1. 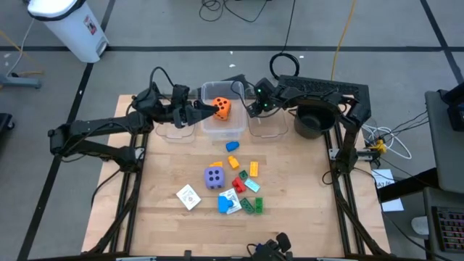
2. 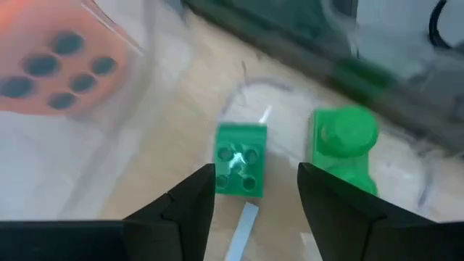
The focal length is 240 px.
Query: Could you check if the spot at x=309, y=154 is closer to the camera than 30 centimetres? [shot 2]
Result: Yes.
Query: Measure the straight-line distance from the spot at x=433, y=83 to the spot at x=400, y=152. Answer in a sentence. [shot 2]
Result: The actual distance between the spot at x=433, y=83 and the spot at x=400, y=152 is close to 4.8 centimetres.
